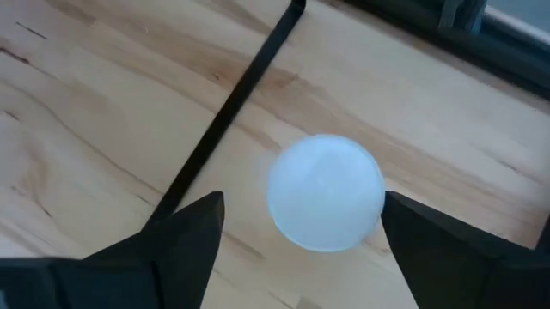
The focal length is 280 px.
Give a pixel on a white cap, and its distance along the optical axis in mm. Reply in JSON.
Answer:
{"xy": [326, 192], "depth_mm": 111}

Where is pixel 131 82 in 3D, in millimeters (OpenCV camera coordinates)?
(-103, -51, 193)

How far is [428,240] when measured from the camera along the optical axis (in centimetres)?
7.9

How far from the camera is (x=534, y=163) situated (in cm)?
17.6

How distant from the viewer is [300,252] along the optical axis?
0.558ft

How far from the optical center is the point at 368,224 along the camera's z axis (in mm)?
111

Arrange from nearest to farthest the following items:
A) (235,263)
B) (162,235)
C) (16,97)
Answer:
1. (162,235)
2. (235,263)
3. (16,97)

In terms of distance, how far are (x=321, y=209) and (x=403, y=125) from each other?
10.5 cm

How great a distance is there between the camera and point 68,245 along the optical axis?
0.572ft

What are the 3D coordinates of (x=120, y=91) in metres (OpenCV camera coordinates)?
(-0.109, -0.045, 0.192)

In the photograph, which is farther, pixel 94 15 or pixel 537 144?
pixel 94 15

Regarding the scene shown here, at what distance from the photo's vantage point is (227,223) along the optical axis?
0.174 m

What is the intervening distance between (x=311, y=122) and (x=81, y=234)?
0.164m

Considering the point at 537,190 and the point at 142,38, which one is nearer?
the point at 537,190

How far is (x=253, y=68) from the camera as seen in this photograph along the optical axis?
0.193 metres

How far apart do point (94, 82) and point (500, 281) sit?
23.5cm

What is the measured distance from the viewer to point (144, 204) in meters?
0.178

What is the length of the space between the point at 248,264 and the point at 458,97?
0.175 m
